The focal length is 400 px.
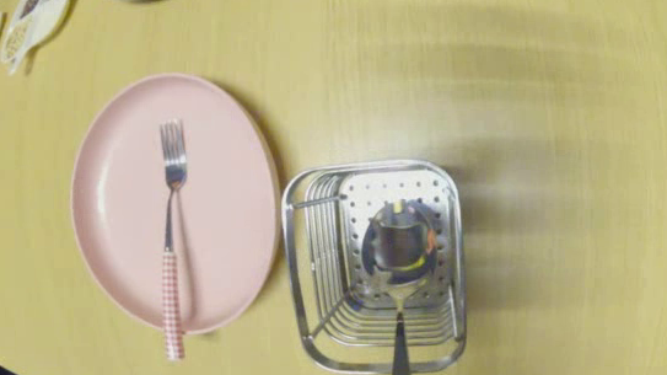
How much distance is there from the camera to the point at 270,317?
28.3 cm

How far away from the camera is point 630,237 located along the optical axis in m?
0.212

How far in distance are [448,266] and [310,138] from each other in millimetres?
137

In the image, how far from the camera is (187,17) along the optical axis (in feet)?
1.009

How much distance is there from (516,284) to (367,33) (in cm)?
22.8

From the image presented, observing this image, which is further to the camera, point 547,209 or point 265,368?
point 265,368

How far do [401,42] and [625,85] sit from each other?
0.550 ft

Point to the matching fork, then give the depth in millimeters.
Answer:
(170, 234), 289 millimeters

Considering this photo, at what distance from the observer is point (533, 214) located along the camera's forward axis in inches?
9.14

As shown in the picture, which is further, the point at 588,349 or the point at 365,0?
the point at 365,0

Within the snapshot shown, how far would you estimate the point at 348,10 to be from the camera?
0.896ft

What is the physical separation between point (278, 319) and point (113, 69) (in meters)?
0.306

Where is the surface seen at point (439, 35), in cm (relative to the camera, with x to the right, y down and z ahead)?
(6.9, -12.7, 25.6)

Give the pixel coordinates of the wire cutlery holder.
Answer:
(328, 266)

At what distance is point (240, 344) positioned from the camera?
0.951 ft

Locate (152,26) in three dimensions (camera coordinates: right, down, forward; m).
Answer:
(-0.180, -0.176, 0.317)

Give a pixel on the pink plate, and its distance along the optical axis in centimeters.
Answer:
(119, 207), 30.9 centimeters

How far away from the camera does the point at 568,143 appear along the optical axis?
22.9 centimetres

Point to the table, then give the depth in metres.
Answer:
(580, 144), 0.226 metres

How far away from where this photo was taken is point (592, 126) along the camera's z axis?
225 mm
